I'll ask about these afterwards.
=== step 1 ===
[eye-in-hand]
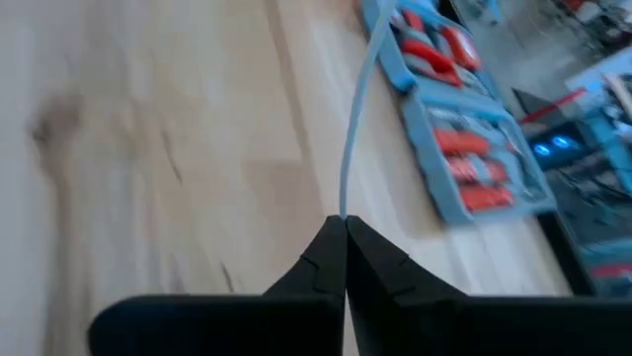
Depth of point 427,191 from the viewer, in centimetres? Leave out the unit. 26.2
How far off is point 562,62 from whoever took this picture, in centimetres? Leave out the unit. 408.7
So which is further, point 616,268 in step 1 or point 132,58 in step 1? point 616,268 in step 1
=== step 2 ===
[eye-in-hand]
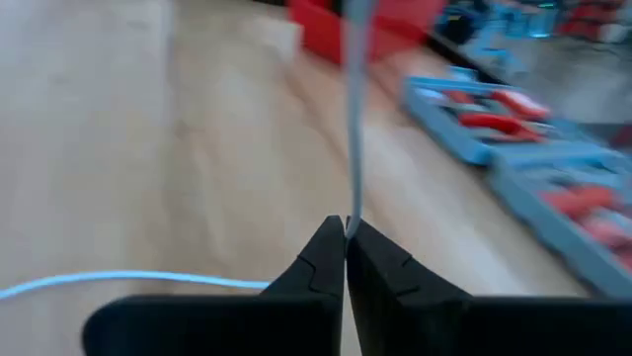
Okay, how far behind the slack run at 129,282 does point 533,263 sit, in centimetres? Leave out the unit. 7.2
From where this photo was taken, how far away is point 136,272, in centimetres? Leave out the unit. 13.0
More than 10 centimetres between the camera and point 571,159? yep
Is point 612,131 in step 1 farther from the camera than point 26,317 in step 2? yep
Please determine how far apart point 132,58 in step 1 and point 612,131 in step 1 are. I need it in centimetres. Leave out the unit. 297.4
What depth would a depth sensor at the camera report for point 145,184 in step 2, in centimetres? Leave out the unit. 16.5
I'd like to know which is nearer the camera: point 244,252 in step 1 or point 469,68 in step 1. point 244,252 in step 1
